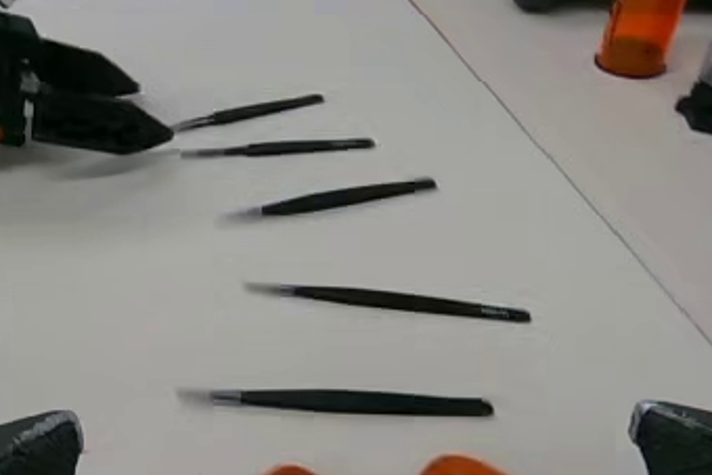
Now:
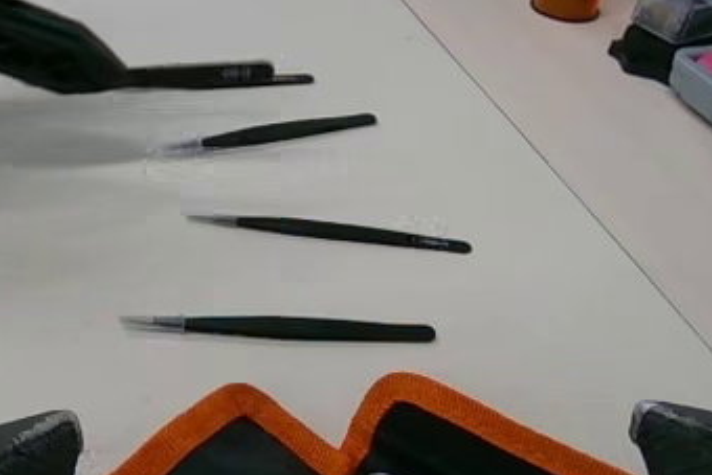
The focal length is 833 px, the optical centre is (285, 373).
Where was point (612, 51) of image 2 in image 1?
[679, 108]
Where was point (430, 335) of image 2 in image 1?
[487, 411]
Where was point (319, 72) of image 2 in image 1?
[381, 135]
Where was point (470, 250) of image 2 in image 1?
[529, 319]
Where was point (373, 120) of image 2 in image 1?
[433, 184]
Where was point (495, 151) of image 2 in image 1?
[556, 216]
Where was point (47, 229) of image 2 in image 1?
[109, 299]
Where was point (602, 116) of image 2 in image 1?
[667, 176]
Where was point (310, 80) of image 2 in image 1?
[372, 144]
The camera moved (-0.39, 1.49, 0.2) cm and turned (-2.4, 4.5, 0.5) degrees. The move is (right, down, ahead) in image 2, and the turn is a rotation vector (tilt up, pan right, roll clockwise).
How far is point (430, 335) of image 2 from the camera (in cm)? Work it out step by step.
In image 1: (487, 411)
Lens distortion: small
Corrected for the turn = (487, 411) rotated by (2.4, -4.5, -0.5) degrees = (419, 374)
Shift in y = 374 - 335 = 39 px
Pixels from centre = 374 - 373 = 1 px
Depth = (focal length * move down - pixels from centre * move ahead) / shift = (833 * 1.49 - 1 * 0.2) / 39 = (1241.17 - 0.2) / 39 = 1240.97 / 39 = 31.8 cm
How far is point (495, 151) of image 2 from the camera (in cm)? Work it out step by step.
In image 1: (556, 216)
Lens distortion: small
Corrected for the turn = (556, 216) rotated by (2.4, -4.5, -0.5) degrees = (486, 181)
Shift in y = 181 - 151 = 30 px
Pixels from centre = 181 - 373 = -192 px
Depth = (focal length * move down - pixels from centre * move ahead) / shift = (833 * 1.49 - (-192) * 0.2) / 30 = (1241.17 - (-38.4)) / 30 = 1279.57 / 30 = 42.7 cm
